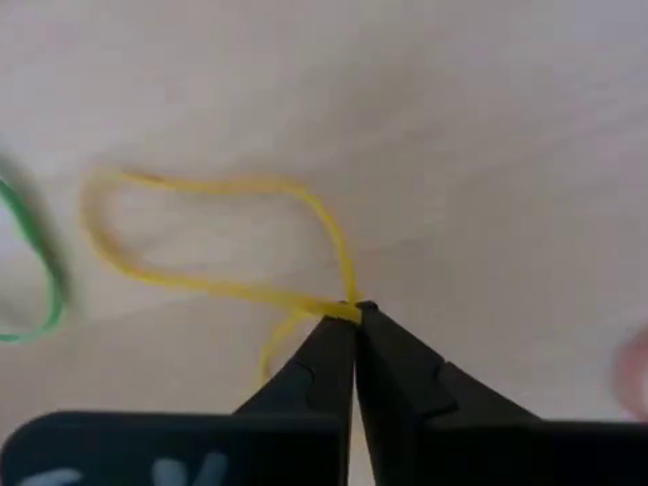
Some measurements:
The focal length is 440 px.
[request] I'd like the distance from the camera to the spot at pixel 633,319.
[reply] 12.5 cm
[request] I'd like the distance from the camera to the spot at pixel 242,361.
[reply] 13.8 cm
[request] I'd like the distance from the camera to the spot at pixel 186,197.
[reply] 12.5 cm
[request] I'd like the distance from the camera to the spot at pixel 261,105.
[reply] 11.7 cm
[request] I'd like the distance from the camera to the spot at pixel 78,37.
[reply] 11.6 cm
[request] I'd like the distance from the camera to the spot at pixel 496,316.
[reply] 12.8 cm
